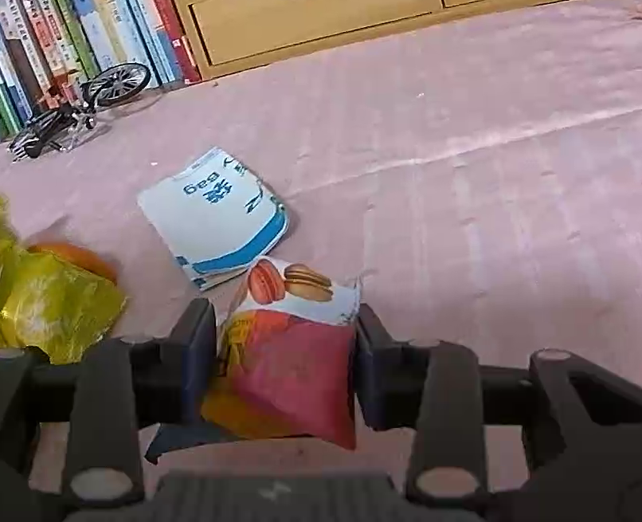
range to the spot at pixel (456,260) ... 0.240 m
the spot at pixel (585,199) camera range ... 0.245 m
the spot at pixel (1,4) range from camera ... 0.583 m
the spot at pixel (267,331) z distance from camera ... 0.128 m
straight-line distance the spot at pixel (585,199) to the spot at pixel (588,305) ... 0.067 m
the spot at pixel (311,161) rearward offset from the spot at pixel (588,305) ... 0.151 m
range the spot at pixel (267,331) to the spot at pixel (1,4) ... 0.661 m
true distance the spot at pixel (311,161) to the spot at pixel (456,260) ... 0.138 m
